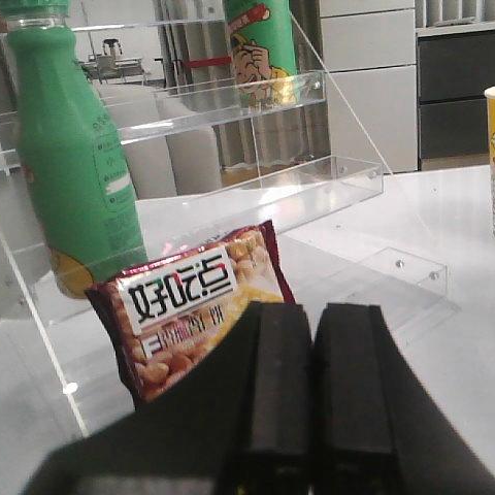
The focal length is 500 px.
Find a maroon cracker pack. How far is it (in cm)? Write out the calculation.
Position in the image: (166, 309)
Edges: (114, 344), (283, 276)
Size in pixels = √((283 − 114)² + (344 − 276)²) = 182 px
Real size ≈ 13.2 cm
Distance = focal length × real size / size in pixels = 500 × 13.2 / 182 = 36.3 cm
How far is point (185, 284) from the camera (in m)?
0.350
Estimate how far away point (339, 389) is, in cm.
8.2
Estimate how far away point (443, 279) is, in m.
0.524
